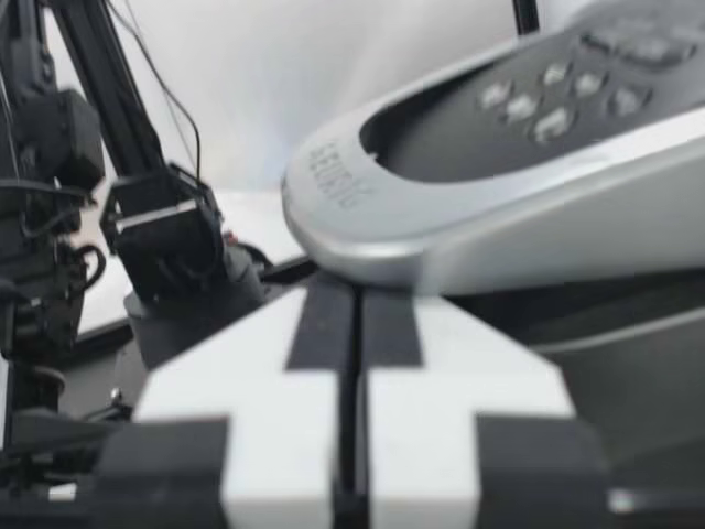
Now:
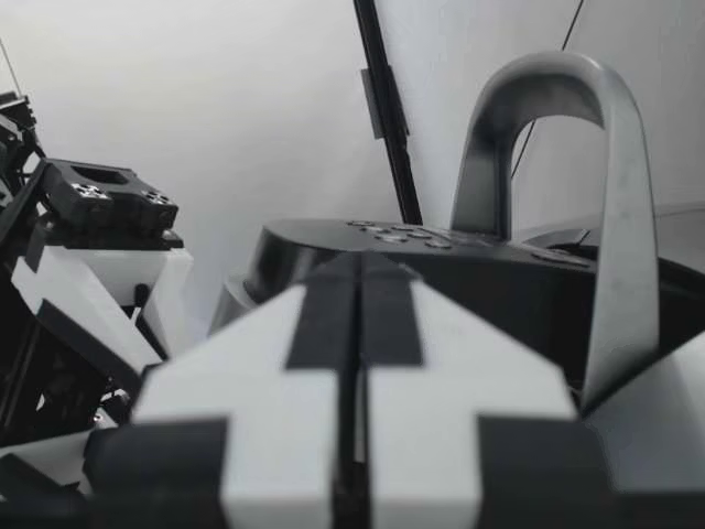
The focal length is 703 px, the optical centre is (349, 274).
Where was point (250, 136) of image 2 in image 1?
out of view
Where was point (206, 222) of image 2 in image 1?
[283, 38]
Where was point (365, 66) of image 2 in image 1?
out of view
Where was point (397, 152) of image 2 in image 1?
out of view
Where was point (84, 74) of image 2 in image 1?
out of view
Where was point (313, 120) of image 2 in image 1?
out of view
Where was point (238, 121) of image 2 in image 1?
out of view
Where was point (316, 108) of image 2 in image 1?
out of view
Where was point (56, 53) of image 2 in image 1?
out of view
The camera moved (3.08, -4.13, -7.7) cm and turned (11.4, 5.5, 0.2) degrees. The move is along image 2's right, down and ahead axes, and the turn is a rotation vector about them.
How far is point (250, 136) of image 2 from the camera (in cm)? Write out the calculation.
Match in image 1: out of view, so can't triangulate
Depth ≈ 90.4 cm
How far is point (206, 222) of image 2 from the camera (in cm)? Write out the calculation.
Match in image 1: (283, 38)
Lens distortion: small
Without the rotation = (283, 38) rotated by (-11.4, -5.5, -0.2) degrees = (218, 184)
Parallax in y = 184 − 222 = -38 px
Pixels from centre = 184 − 274 = -90 px
Depth = (focal length × move down − pixels from centre × move ahead) / parallax = (703 × (-4.13) − (-90) × (-7.7)) / (-38) = (-2903.39 − 693) / (-38) = -3596.39 / (-38) = 94.6 cm
